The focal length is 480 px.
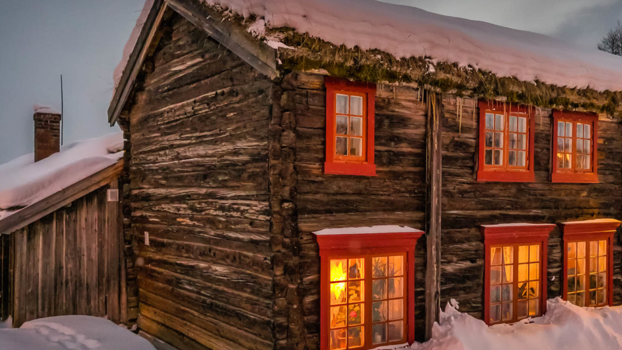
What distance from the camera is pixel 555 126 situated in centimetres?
914

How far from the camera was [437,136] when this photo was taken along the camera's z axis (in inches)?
311

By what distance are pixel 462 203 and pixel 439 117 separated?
1.59 metres

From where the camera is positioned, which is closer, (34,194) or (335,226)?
(335,226)

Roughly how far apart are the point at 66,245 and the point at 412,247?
724 cm

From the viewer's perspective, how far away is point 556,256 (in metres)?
9.19

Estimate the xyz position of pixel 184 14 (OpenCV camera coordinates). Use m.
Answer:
(-2.07, -2.66, 8.29)

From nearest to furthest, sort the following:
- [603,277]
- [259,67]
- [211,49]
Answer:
[259,67] → [211,49] → [603,277]

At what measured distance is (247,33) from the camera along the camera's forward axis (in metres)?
6.81

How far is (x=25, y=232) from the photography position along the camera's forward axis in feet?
33.7

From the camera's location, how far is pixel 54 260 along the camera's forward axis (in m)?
10.4

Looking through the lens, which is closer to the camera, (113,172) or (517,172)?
(517,172)

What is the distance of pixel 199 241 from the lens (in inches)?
342

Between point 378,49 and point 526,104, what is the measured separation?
3.51m

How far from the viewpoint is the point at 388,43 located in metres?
7.28

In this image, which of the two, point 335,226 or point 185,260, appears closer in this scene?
point 335,226

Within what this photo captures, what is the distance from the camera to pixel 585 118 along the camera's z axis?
9466 mm

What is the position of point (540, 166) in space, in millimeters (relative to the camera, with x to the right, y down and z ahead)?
(4470, -165, 9097)

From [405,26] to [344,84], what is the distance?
1.50 metres

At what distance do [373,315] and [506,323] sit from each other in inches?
117

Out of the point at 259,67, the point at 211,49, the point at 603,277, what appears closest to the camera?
the point at 259,67

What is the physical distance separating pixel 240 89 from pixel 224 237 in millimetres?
2373

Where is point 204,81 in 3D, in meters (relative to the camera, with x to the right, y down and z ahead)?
(-1.81, -1.60, 8.54)
